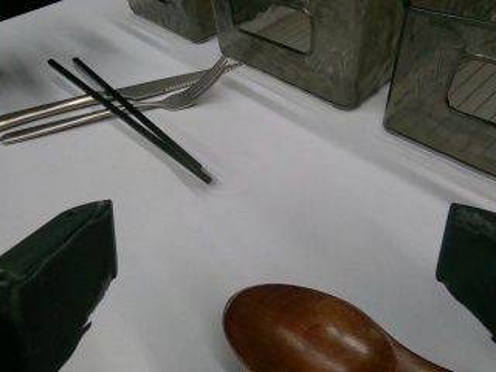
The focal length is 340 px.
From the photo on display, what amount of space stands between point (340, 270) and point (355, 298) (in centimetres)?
1.4

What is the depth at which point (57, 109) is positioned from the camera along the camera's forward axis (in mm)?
277

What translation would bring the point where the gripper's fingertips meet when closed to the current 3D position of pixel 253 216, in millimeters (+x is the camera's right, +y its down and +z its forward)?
(-4, 10, 73)

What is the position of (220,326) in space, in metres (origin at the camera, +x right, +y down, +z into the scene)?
(-0.012, 0.062, 0.148)

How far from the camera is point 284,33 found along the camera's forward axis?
0.324m

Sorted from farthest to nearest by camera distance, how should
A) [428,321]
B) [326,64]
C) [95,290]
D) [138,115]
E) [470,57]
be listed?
[138,115] → [326,64] → [470,57] → [428,321] → [95,290]

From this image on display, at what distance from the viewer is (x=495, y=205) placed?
0.172 m

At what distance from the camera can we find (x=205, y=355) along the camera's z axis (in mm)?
141

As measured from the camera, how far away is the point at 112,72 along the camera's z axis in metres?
0.318

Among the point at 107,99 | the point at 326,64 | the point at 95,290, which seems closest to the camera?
the point at 95,290

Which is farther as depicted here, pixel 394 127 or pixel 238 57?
pixel 238 57

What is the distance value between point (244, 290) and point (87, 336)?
0.078 meters

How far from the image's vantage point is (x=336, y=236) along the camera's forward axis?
0.560ft

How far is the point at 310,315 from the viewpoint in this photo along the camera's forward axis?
12.9 centimetres

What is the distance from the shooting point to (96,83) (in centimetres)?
30.3

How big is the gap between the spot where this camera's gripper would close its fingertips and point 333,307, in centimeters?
5.1

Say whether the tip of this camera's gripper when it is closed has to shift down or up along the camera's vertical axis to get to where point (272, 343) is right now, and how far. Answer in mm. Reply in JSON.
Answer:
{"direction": "down", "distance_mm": 52}

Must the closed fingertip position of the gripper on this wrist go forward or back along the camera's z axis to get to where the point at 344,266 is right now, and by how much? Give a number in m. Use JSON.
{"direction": "forward", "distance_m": 0.047}

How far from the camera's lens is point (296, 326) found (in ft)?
0.415

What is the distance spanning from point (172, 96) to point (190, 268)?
0.510 feet

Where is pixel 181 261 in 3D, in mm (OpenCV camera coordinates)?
(-34, 39, 173)

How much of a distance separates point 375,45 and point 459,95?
71mm

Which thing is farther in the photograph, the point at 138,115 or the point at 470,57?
the point at 138,115

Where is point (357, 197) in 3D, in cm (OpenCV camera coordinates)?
(6.0, 0.6, 18.5)

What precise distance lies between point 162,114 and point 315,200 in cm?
14.4

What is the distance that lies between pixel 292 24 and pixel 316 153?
0.188 m
